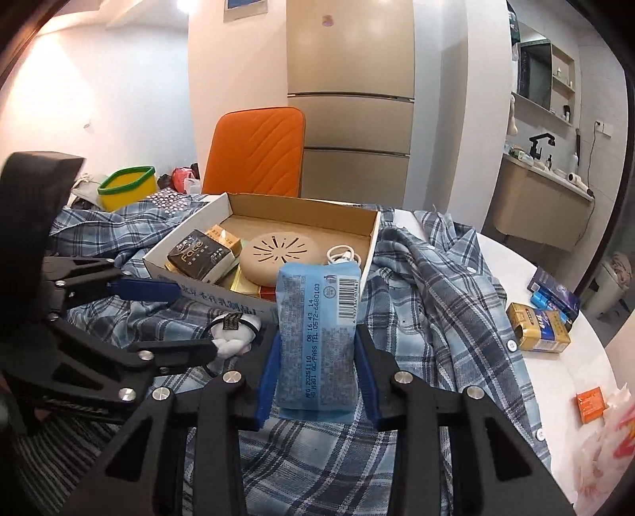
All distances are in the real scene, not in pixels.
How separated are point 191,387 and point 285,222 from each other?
0.848ft

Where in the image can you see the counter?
[555, 357]

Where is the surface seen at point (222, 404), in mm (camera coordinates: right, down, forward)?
(-28, 41, 60)

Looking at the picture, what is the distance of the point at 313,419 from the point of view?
109mm

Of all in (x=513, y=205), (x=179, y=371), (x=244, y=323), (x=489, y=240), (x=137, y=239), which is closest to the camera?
(x=179, y=371)

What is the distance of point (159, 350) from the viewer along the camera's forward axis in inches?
4.07

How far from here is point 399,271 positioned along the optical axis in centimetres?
26.2

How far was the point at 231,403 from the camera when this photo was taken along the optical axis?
0.064 metres

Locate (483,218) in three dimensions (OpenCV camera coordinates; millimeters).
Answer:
(855, -252, 1026)

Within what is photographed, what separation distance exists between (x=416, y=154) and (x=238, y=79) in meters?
1.253

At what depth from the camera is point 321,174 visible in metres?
1.018

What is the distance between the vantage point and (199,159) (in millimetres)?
1580

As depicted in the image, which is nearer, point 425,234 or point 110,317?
point 110,317

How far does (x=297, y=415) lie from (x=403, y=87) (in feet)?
3.430

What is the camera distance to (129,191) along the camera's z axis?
354 millimetres

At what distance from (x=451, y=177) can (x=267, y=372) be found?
1233 mm

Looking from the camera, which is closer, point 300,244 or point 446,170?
point 300,244

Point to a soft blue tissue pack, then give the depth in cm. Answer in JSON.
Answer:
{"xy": [318, 334], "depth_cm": 11.0}

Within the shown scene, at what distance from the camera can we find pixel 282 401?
0.110 m
